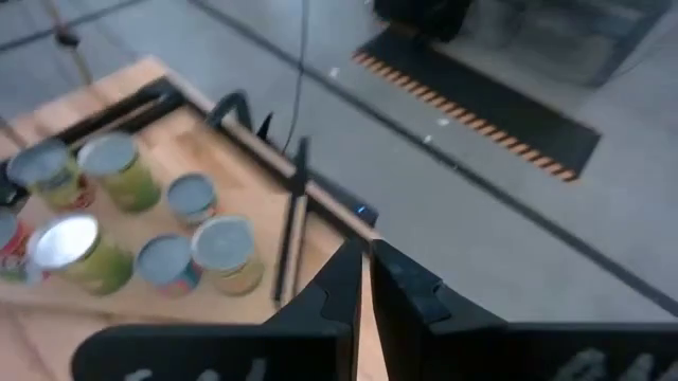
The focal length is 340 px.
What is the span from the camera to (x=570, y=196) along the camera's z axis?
1.709 m

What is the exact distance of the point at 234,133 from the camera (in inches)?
25.30

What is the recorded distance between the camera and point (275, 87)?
81.10 inches

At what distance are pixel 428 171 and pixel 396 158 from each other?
0.573 ft

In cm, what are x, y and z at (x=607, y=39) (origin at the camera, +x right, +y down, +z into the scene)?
(190.7, -107.9, 240.5)

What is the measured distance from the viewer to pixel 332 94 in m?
2.039

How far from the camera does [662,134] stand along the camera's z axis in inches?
78.83

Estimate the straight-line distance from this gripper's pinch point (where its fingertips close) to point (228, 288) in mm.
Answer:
365

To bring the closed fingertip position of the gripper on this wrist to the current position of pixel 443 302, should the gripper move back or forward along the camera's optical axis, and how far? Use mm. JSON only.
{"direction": "back", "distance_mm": 43}

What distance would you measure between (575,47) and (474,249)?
1.930 meters

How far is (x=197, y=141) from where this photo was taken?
64.5 centimetres

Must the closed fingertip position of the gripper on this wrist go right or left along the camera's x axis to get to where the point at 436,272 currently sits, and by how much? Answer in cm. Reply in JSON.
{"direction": "right", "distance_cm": 41.4}

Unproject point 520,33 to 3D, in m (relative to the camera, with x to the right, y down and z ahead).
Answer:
(1.345, -1.166, 2.496)

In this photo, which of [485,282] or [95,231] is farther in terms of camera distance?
[485,282]

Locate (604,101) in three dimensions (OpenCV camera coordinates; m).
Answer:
(1.679, -0.577, 2.141)

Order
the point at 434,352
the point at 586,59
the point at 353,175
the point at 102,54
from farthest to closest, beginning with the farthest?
the point at 586,59 → the point at 102,54 → the point at 353,175 → the point at 434,352

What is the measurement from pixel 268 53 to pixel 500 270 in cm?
185.9

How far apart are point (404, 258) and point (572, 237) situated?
6.056 feet

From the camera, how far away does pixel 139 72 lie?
740 mm

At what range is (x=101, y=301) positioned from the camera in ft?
1.418

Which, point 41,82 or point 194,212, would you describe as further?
point 41,82

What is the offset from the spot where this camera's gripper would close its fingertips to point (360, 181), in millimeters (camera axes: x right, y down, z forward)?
(109, -75, 1578)

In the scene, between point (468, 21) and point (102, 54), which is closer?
point (102, 54)

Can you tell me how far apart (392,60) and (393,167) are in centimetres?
89.2

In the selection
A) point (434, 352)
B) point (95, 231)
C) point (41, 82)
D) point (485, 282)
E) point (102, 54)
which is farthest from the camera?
point (102, 54)

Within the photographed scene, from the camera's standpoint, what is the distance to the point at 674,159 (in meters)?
1.901

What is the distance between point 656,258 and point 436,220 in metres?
1.003
